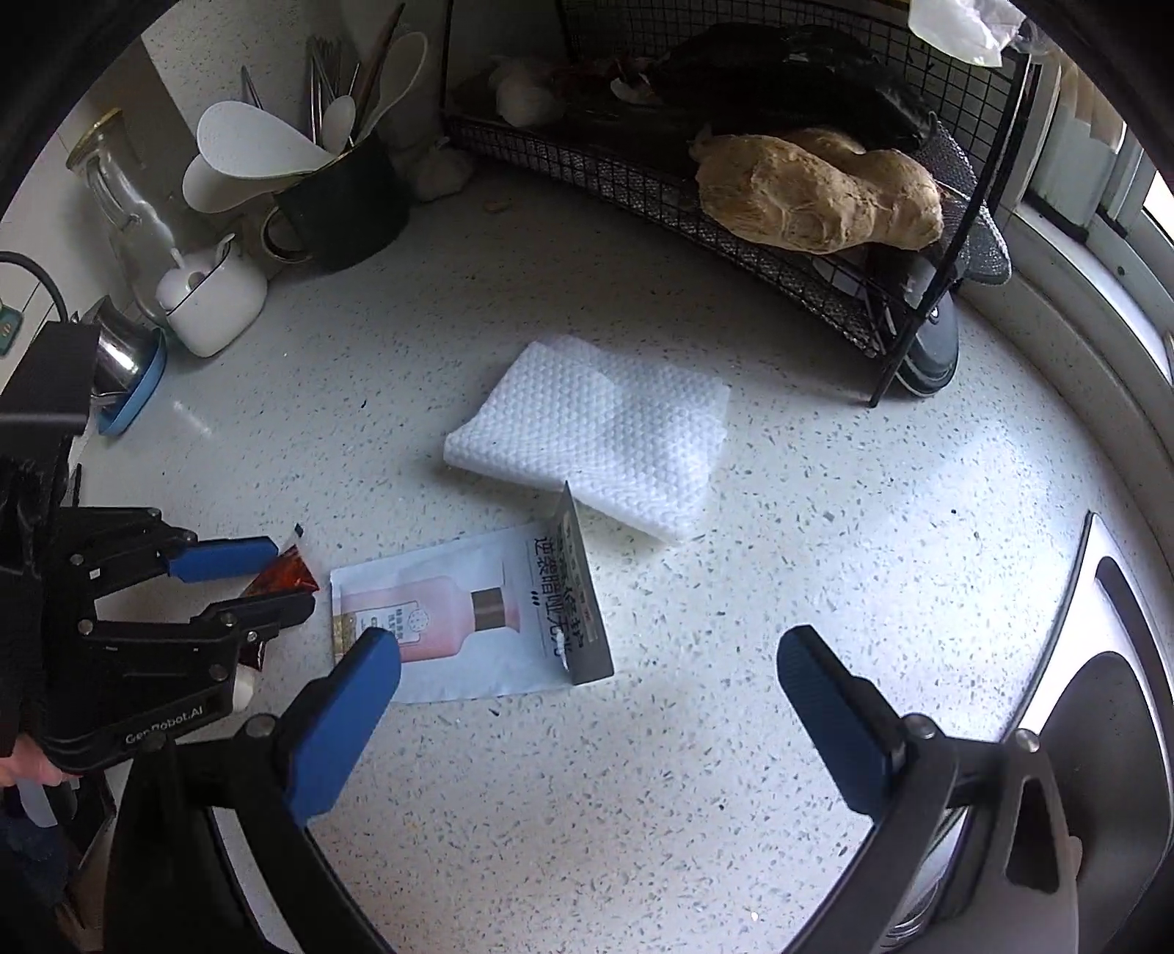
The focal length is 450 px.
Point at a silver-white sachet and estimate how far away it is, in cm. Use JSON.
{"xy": [470, 617], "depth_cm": 15.3}
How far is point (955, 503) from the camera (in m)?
0.146
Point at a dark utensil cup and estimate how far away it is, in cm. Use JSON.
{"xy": [345, 206], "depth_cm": 22.1}
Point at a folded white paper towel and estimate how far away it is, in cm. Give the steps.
Pixel: (595, 434)
Endpoints: (492, 389), (715, 468)
Span in pixels = √((715 − 492)² + (468 − 389)²) = 237 px
True span ≈ 9.1 cm
Depth = focal length × true span / span in pixels = 450 × 9.1 / 237 = 17.3 cm
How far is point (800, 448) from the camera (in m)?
0.165
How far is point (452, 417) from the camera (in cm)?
19.1
